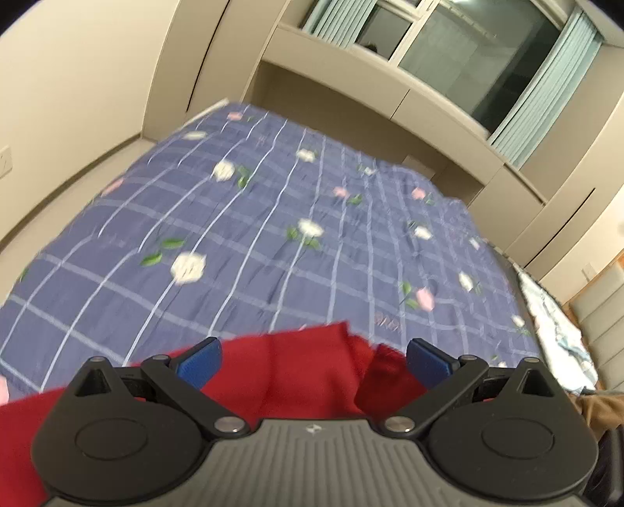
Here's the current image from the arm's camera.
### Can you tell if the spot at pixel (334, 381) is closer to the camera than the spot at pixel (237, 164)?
Yes.

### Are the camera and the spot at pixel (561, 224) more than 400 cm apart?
No.

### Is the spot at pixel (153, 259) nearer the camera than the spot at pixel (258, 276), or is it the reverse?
spot at pixel (153, 259)

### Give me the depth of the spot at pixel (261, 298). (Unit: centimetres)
35

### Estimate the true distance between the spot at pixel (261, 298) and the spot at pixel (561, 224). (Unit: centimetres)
210

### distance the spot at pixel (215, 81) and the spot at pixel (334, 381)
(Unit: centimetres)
145

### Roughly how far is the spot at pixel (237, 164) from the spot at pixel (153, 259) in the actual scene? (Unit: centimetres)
30

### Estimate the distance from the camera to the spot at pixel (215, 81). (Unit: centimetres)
114

